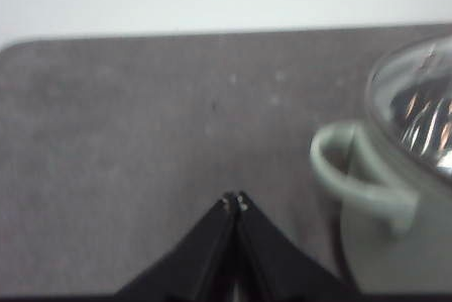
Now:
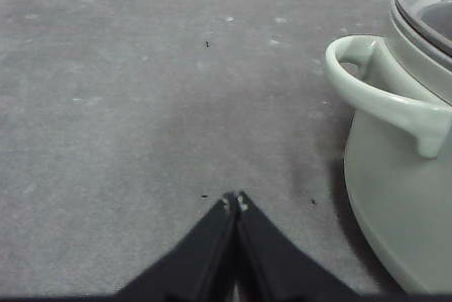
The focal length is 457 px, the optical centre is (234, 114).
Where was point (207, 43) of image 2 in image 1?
[213, 106]
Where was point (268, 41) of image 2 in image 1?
[270, 100]
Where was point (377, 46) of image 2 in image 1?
[355, 136]
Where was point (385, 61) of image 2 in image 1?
[361, 151]
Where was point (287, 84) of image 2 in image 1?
[288, 143]
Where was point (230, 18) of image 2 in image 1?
[234, 79]
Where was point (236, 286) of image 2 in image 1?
on the gripper
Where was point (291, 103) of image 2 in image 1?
[292, 162]
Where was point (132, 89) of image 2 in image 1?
[148, 158]
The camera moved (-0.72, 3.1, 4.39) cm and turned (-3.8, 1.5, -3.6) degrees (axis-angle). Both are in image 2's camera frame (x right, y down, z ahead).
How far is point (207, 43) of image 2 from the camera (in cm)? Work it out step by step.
In image 1: (213, 106)
Lens distortion: small
Corrected for the turn = (213, 106) rotated by (3.8, -1.5, 3.6) degrees = (202, 74)
Disparity in y = 74 − 43 = 31 px
Pixels from centre = 74 − 114 = -40 px
Depth = (focal length × move down − pixels from centre × move ahead) / disparity = (457 × 3.1 − (-40) × 4.39) / 31 = (1416.7 − (-175.6)) / 31 = 1592.3 / 31 = 51.4 cm
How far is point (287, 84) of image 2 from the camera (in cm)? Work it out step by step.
In image 1: (288, 143)
Lens distortion: small
Corrected for the turn = (288, 143) rotated by (3.8, -1.5, 3.6) degrees = (275, 116)
Disparity in y = 116 − 84 = 32 px
Pixels from centre = 116 − 114 = 2 px
Depth = (focal length × move down − pixels from centre × move ahead) / disparity = (457 × 3.1 − 2 × 4.39) / 32 = (1416.7 − 8.78) / 32 = 1407.92 / 32 = 44.0 cm
